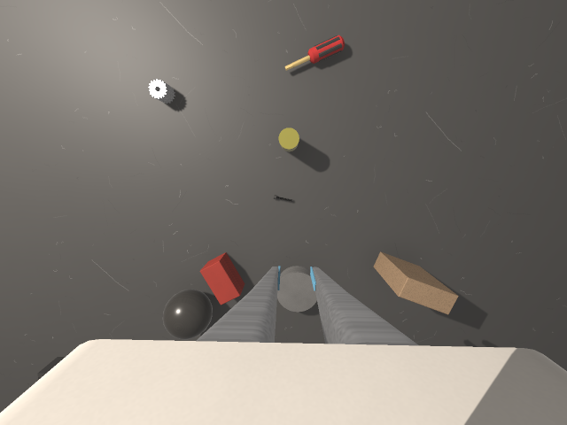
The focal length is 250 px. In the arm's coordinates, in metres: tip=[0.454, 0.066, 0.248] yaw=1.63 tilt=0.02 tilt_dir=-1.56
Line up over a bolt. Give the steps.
Bolt: pixel (287, 199)
Where the gripper would land: (292, 205)
Error right in the image ≈ -0.008 m
Error up in the image ≈ 0.008 m
Image right, in the arm's axes = (cos(yaw), sin(yaw)) = (cos(1.63), sin(1.63)) = (-0.059, 0.998)
Image up, in the arm's axes = (-sin(yaw), cos(yaw)) = (-0.998, -0.059)
Move = error right × image right + error up × image up = -0.008 × (-0.059, 0.998) + 0.008 × (-0.998, -0.059) = (-0.008, -0.008) m
Target = tip + move = (0.454, 0.066) + (-0.008, -0.008) = (0.446, 0.058) m
Distance to move = √((-0.008)² + (-0.008)²) = 0.011 m
Lined up before the move (within 0.02 m)? 0.011 < 0.02, so yes
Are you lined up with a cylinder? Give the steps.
Cylinder: pixel (289, 139)
Where the gripper would land: (292, 205)
Error right in the image ≈ -0.006 m
Error up in the image ≈ 0.087 m
Image right, in the arm's axes = (cos(yaw), sin(yaw)) = (cos(1.63), sin(1.63)) = (-0.059, 0.998)
Image up, in the arm's axes = (-sin(yaw), cos(yaw)) = (-0.998, -0.059)
Move = error right × image right + error up × image up = -0.006 × (-0.059, 0.998) + 0.087 × (-0.998, -0.059) = (-0.086, -0.011) m
Target = tip + move = (0.454, 0.066) + (-0.086, -0.011) = (0.368, 0.055) m
Distance to move = √((-0.086)² + (-0.011)²) = 0.087 m
Lined up (within 0.02 m)? 0.087 ≥ 0.02, so no
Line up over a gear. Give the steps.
Gear: pixel (161, 91)
Where the gripper would land: (292, 205)
Error right in the image ≈ -0.169 m
Error up in the image ≈ 0.146 m
Image right, in the arm's axes = (cos(yaw), sin(yaw)) = (cos(1.63), sin(1.63)) = (-0.059, 0.998)
Image up, in the arm's axes = (-sin(yaw), cos(yaw)) = (-0.998, -0.059)
Move = error right × image right + error up × image up = -0.169 × (-0.059, 0.998) + 0.146 × (-0.998, -0.059) = (-0.136, -0.177) m
Target = tip + move = (0.454, 0.066) + (-0.136, -0.177) = (0.318, -0.111) m
Distance to move = √((-0.136)² + (-0.177)²) = 0.223 m
Lined up before the move (within 0.02 m)? 0.223 ≥ 0.02, so no
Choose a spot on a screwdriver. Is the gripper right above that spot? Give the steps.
Screwdriver: pixel (322, 51)
Where the gripper would land: (292, 205)
Error right in the image ≈ 0.033 m
Error up in the image ≈ 0.195 m
Image right, in the arm's axes = (cos(yaw), sin(yaw)) = (cos(1.63), sin(1.63)) = (-0.059, 0.998)
Image up, in the arm's axes = (-sin(yaw), cos(yaw)) = (-0.998, -0.059)
Move = error right × image right + error up × image up = 0.033 × (-0.059, 0.998) + 0.195 × (-0.998, -0.059) = (-0.197, 0.021) m
Target = tip + move = (0.454, 0.066) + (-0.197, 0.021) = (0.257, 0.087) m
Distance to move = √((-0.197)² + 0.021²) = 0.198 m
Lined up (within 0.02 m)? 0.198 ≥ 0.02, so no
